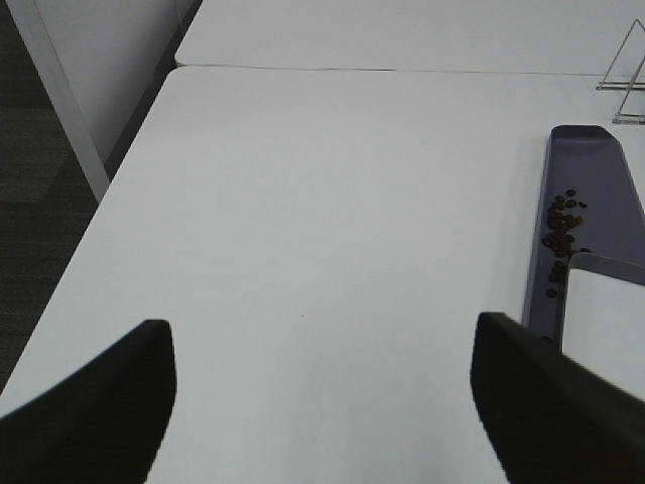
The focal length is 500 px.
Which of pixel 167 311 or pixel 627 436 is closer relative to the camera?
pixel 627 436

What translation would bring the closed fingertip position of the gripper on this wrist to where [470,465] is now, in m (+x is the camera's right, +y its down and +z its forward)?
(0.105, 0.141, 0.232)

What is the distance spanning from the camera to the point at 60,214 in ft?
4.74

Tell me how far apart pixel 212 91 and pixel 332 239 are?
0.29 m

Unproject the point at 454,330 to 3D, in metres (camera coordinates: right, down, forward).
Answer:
(0.113, 0.094, 0.425)

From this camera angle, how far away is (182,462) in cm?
35.6

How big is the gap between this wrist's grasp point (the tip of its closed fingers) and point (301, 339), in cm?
30.7

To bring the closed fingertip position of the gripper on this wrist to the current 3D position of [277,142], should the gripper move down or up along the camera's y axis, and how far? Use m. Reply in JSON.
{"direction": "up", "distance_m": 0.123}

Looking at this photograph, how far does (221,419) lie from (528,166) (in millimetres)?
414

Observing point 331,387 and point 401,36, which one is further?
point 401,36

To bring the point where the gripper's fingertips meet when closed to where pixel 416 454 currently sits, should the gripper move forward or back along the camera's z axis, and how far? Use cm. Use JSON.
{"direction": "forward", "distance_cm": 23.8}

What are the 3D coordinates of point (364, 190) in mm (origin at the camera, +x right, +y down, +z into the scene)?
(47, -32, 536)

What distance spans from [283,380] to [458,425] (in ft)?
0.45

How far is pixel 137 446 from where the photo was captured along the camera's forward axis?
9.9 centimetres

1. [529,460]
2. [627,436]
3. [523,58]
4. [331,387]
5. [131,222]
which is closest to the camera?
[627,436]

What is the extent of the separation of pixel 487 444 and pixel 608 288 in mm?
192

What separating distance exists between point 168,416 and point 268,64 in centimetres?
63.8

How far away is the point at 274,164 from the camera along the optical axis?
0.56m

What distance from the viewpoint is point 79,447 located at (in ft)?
0.25

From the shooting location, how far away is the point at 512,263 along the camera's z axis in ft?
1.55

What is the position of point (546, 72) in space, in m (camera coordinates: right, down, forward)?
(0.307, -0.201, 0.682)

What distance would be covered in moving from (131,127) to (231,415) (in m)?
0.46

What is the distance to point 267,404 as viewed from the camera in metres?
0.38

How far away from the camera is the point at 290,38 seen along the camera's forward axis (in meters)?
0.74

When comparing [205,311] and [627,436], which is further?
[205,311]

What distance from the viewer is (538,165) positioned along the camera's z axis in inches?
22.06

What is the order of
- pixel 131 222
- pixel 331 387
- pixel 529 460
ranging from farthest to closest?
1. pixel 131 222
2. pixel 331 387
3. pixel 529 460
